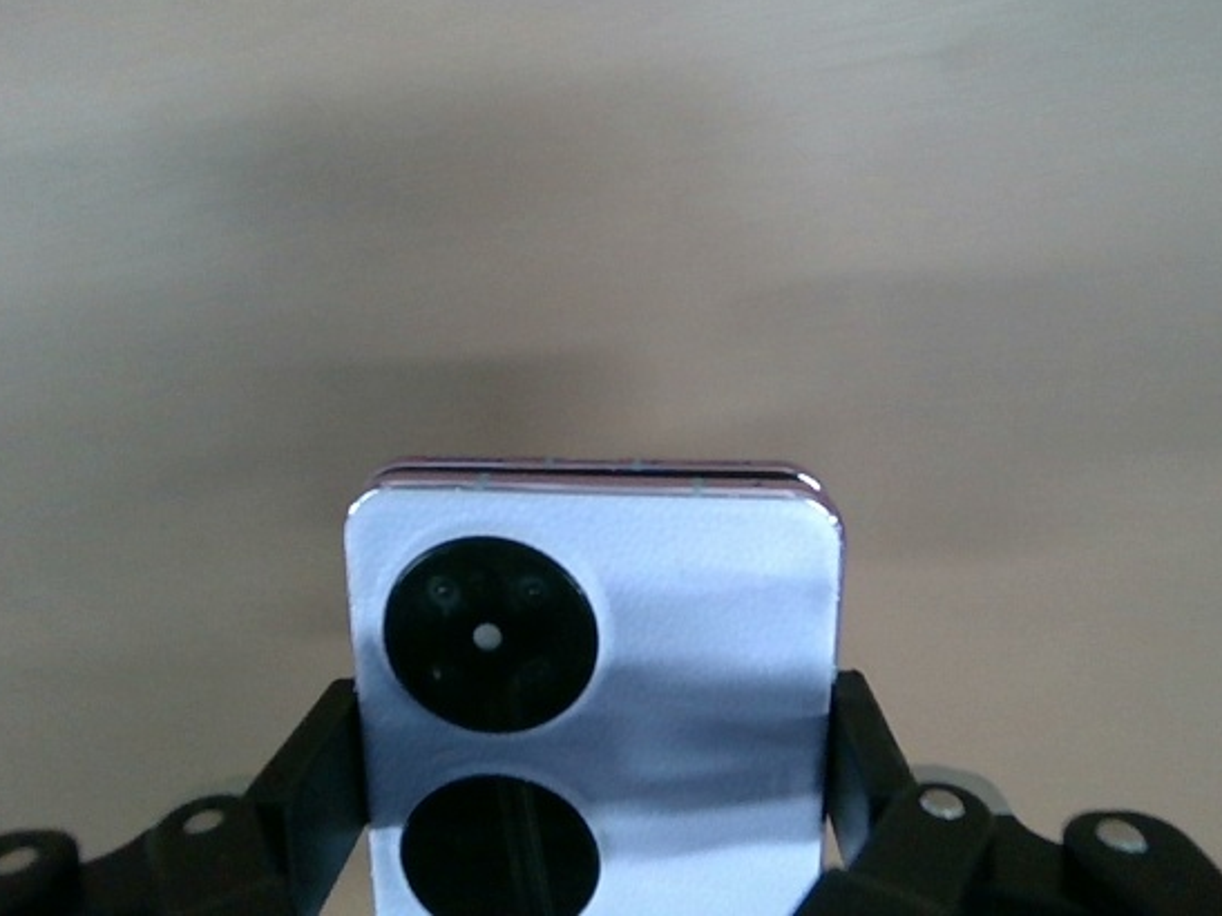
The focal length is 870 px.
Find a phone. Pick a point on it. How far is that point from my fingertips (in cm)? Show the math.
Where the fingertips would meet: at (598, 698), depth ≈ 16.4 cm
Phone: at (593, 642), depth ≈ 12.8 cm
Ahead = object depth - fingertip depth = 12.8 - 16.4 = -3.6 cm
Right of the fingertips ≈ 0.2 cm
Down from the fingertips ≈ -2.2 cm
Total distance = √(ahead² + right² + down²) = √((-3.6)² + 0.2² + (-2.2)²) = 4.2 cm
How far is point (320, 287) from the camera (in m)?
0.239
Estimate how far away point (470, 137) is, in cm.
22.7
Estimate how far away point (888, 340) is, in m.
0.245
